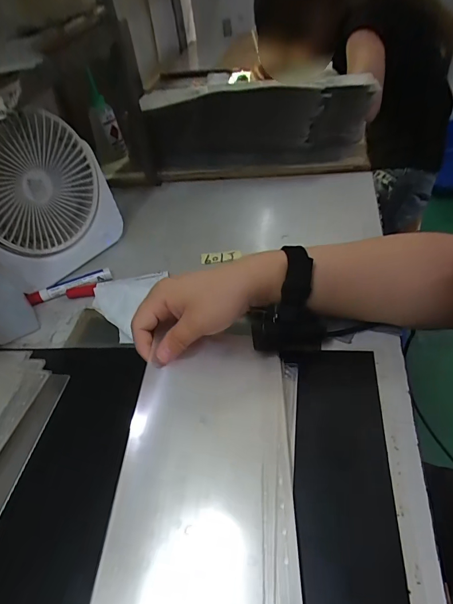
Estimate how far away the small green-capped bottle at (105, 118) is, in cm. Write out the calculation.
Endpoints: (87, 72), (118, 167)
Physical size ≈ 19.9 cm
Apparent size = √((118 − 87)² + (167 − 72)²) = 100 px
Focal length ≈ 370 px
Distance from the camera = focal length × physical size ÷ apparent size = 370 × 19.9 ÷ 100 = 73.6 cm
